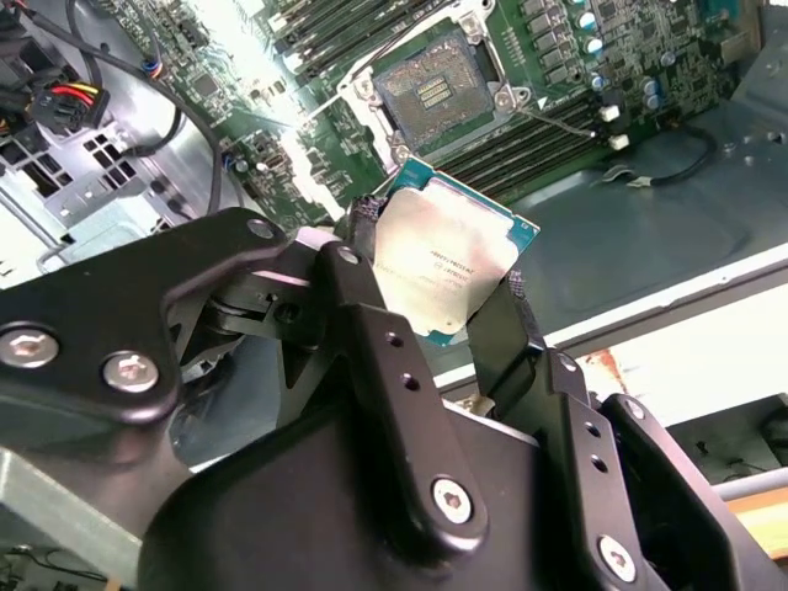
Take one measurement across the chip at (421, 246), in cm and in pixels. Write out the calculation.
Real size ≈ 4.2 cm
Endpoints: (378, 220), (492, 289)
Size in pixels = √((492 − 378)² + (289 − 220)²) = 133 px
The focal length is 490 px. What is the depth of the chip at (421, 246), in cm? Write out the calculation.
Distance from the camera = focal length × real size / size in pixels = 490 × 4.2 / 133 = 15.5 cm
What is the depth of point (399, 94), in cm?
29.6
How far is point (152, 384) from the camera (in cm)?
6.3
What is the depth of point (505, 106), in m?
0.30
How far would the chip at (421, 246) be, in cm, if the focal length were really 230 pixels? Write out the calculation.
Distance from the camera = focal length × real size / size in pixels = 230 × 4.2 / 133 = 7.3 cm
